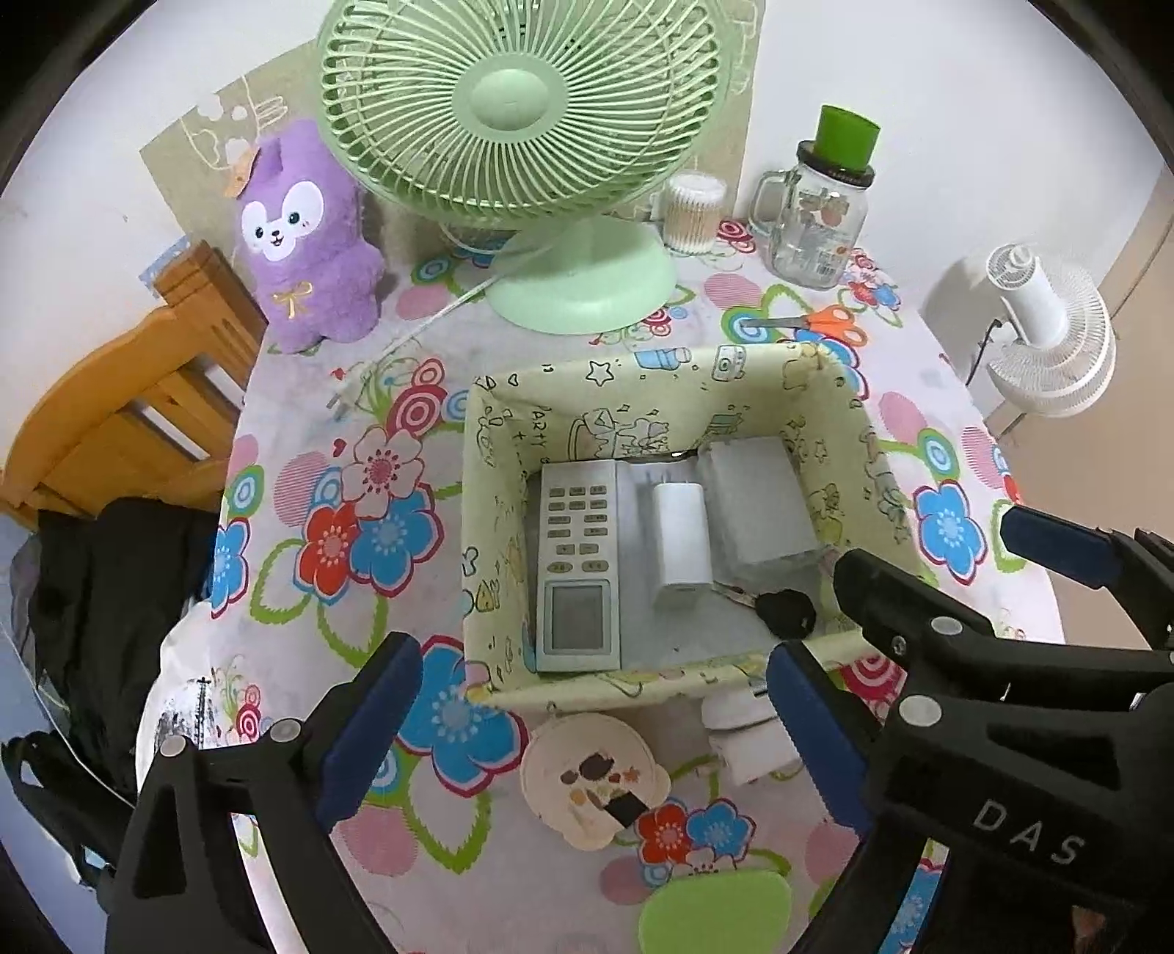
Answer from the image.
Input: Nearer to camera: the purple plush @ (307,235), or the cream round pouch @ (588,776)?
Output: the cream round pouch
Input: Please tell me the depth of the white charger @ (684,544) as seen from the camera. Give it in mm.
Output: 220 millimeters
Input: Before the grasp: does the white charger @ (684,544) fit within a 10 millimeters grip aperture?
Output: no
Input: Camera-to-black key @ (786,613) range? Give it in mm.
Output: 239 millimeters
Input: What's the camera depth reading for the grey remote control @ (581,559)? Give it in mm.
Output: 241 millimeters
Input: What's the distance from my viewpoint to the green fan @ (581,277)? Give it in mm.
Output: 341 millimeters
